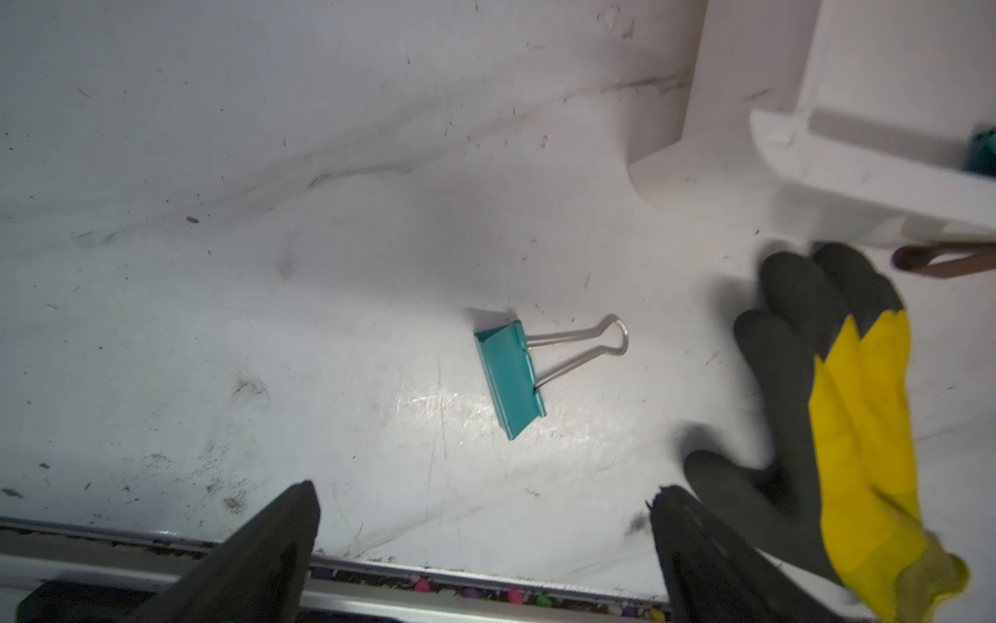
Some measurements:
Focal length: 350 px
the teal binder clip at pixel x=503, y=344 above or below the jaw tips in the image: Above
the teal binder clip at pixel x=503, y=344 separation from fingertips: 9 centimetres
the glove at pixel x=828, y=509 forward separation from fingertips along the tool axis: 6 centimetres
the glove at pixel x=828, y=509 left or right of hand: Right
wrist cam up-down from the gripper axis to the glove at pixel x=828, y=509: Down: 8 centimetres
